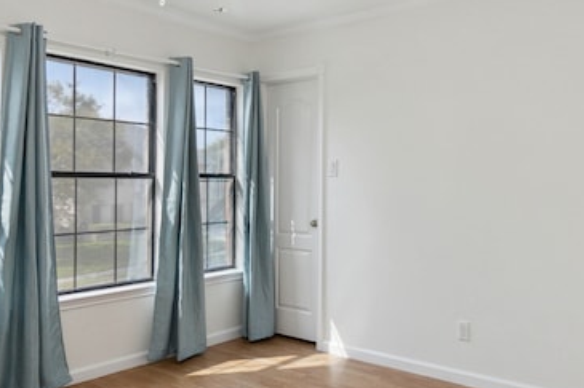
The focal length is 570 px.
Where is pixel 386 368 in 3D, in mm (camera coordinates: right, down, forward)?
(687, 1266, 4074)

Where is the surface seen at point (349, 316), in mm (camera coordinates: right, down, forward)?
(446, 949, 4338)

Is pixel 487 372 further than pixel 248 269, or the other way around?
pixel 248 269

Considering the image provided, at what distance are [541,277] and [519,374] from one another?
64 centimetres

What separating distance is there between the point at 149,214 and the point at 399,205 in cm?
185

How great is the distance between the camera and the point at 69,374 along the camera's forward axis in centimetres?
370

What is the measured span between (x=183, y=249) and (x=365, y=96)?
177 cm

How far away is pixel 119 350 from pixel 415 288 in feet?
7.02

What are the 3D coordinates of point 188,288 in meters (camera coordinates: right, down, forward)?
(-0.77, 0.70, 4.25)

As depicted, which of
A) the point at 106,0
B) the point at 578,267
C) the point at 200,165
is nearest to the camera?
the point at 578,267

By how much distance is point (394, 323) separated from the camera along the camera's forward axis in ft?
13.4

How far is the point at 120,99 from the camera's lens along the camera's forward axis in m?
4.14

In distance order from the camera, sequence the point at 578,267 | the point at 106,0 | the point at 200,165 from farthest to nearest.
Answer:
the point at 200,165, the point at 106,0, the point at 578,267

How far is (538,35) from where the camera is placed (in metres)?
3.41

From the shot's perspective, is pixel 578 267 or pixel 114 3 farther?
pixel 114 3

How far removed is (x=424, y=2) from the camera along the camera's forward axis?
3.90 m

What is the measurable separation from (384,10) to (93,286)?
9.34 ft

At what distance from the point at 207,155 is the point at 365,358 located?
2.06 meters

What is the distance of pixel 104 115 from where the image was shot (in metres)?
4.04

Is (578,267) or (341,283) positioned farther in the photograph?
(341,283)

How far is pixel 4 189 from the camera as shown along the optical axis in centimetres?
336

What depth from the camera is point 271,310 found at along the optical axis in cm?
488

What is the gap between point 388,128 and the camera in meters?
4.12
